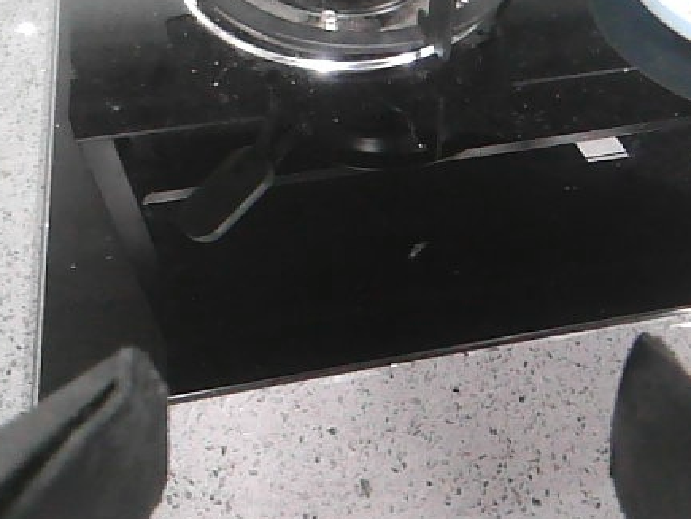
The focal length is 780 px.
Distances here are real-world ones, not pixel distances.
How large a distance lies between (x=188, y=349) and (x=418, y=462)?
0.095m

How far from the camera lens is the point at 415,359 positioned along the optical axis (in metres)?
0.295

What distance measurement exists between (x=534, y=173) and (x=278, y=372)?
0.470 feet

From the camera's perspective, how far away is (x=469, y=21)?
38.3cm

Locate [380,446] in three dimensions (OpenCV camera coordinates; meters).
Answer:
(0.013, 0.066, 0.277)

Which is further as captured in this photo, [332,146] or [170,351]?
[332,146]

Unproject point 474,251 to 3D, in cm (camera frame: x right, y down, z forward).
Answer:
(5.3, -0.3, 31.8)

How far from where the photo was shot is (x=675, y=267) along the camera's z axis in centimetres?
31.1

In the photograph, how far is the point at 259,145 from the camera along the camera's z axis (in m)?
0.354

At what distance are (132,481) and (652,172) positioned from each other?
0.980 ft

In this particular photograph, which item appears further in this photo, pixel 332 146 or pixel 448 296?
pixel 332 146

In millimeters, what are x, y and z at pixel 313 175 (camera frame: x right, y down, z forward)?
(-14, -37, 343)

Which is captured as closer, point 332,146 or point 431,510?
point 431,510

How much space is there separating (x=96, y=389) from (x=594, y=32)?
36.3cm

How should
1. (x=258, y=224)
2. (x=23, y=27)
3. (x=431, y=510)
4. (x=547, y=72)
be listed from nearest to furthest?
(x=431, y=510) → (x=258, y=224) → (x=547, y=72) → (x=23, y=27)

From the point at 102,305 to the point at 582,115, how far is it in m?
0.228

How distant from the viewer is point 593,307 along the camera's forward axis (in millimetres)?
302

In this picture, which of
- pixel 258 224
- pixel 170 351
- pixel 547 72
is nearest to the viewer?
pixel 170 351

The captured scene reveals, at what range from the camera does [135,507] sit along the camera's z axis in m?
0.100

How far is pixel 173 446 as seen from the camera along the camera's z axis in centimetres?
28.0

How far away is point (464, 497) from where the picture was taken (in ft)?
0.873

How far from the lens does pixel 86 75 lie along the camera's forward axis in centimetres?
38.3

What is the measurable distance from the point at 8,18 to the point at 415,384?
11.28 inches
